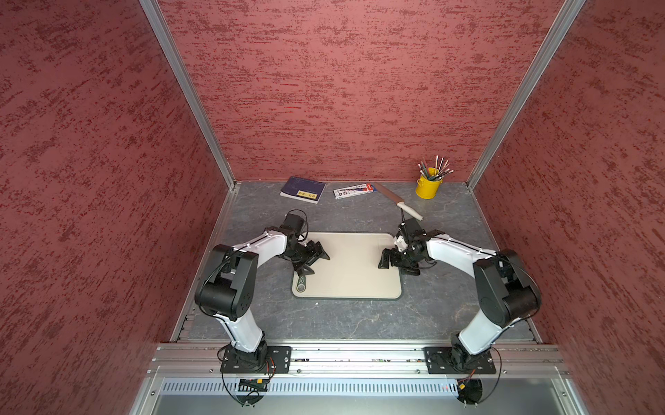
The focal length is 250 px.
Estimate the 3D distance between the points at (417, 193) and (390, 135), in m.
0.310
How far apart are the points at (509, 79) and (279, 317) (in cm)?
114.9
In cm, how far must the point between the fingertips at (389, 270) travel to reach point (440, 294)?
19.1
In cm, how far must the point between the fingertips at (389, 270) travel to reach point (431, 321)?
20.9
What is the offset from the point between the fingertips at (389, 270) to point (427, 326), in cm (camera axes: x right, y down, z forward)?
10.5, 15.8, -10.2
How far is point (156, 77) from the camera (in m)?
0.759
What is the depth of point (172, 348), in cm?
78.5
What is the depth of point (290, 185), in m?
1.208
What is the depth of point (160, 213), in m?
0.781
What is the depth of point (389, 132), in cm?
105.2
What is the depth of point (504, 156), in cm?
103.3
